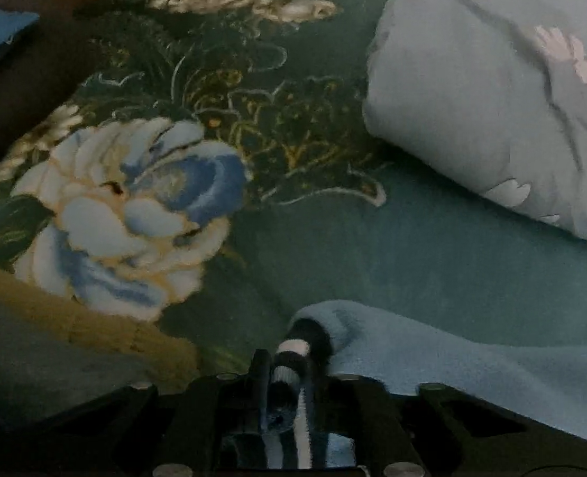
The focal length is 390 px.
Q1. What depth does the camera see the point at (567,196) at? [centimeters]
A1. ~22.6 centimeters.

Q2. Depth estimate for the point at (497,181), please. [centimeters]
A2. ~23.7 centimeters.

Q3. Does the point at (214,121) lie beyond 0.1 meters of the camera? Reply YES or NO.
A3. YES.

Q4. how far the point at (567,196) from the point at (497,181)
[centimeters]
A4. ~5.6 centimeters.

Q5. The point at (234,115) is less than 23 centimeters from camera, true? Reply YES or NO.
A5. NO.

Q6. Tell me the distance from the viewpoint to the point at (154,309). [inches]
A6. ~8.6 inches.

